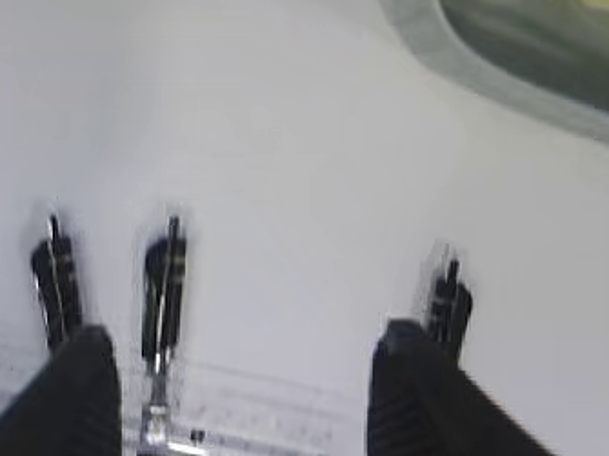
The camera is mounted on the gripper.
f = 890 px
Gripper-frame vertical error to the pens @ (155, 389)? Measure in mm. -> down by 148
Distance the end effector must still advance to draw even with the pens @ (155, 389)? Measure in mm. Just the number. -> 177
